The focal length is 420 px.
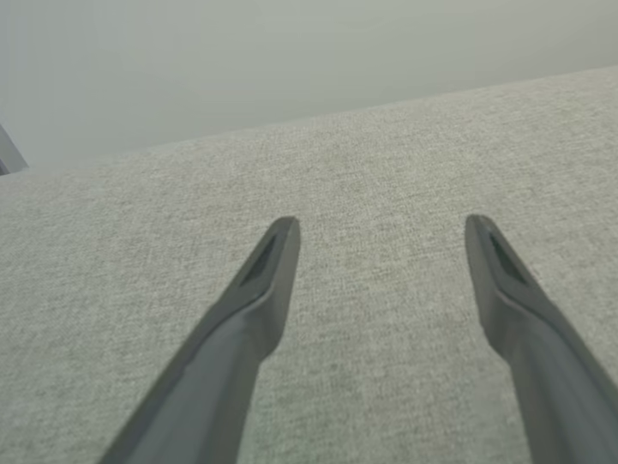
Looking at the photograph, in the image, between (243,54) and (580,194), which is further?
(243,54)

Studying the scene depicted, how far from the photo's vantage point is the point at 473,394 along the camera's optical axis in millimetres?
102

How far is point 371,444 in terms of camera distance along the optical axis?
0.329ft

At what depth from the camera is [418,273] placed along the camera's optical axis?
0.136 meters

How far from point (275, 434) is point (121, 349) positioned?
0.201 feet

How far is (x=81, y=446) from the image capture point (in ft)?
0.388

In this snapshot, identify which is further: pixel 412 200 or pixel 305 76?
pixel 305 76

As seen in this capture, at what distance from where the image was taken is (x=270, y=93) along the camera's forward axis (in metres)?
0.494

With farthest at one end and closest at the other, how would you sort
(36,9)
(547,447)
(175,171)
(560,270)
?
(36,9), (175,171), (560,270), (547,447)

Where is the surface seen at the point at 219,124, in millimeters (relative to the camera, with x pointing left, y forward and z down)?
(109, 523, -133)

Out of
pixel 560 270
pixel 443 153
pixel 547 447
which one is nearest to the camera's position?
pixel 547 447

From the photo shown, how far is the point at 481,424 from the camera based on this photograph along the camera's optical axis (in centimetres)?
9.7

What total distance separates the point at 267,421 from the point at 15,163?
600 mm

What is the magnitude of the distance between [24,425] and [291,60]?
42.5 centimetres

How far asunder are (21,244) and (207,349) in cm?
17.2

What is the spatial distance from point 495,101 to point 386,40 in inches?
9.81

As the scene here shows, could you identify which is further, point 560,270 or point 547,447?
point 560,270

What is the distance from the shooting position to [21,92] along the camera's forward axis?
50.4cm

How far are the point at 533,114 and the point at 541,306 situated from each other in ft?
0.566

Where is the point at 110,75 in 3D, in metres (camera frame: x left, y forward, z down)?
(0.223, 0.487, -0.178)

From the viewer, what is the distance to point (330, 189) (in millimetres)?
185

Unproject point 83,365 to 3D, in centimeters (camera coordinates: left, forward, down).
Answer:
(6.8, 13.9, 4.0)

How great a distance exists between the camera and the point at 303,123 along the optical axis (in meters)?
0.265
